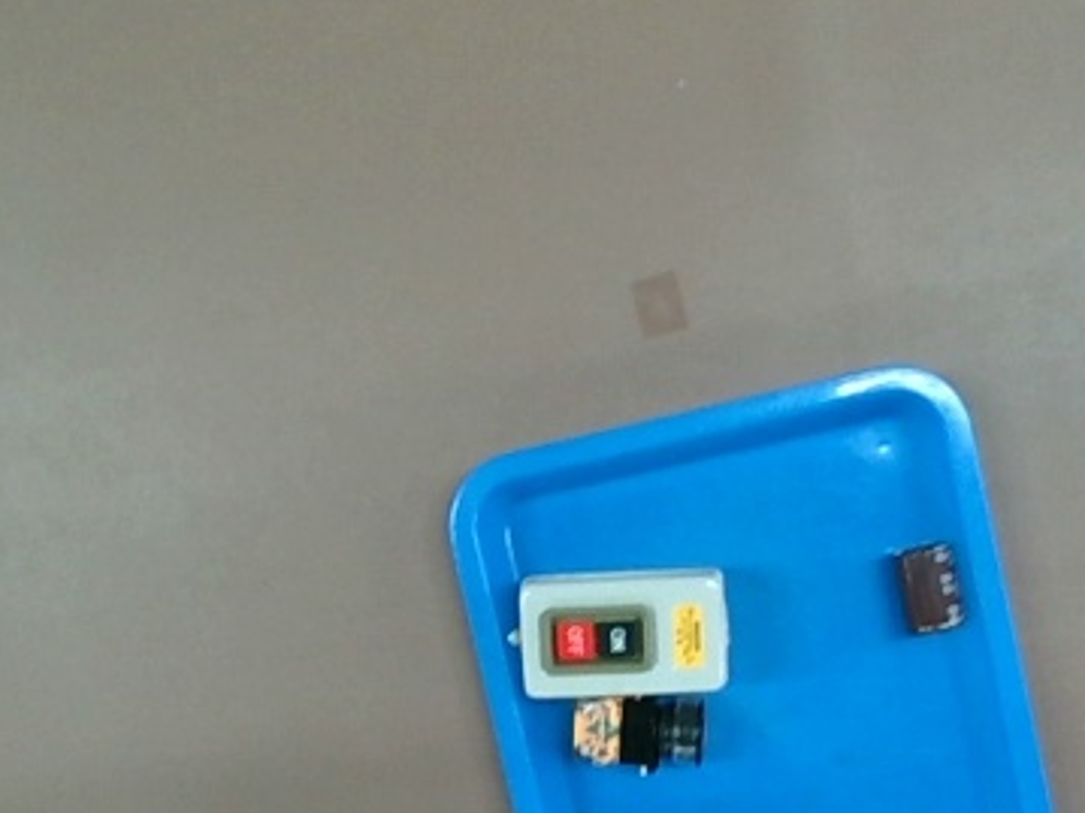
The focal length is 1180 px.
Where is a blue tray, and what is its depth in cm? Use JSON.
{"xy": [868, 811], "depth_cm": 61.5}
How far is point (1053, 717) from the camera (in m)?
0.608
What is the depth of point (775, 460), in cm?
60.5
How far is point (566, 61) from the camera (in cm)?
59.6
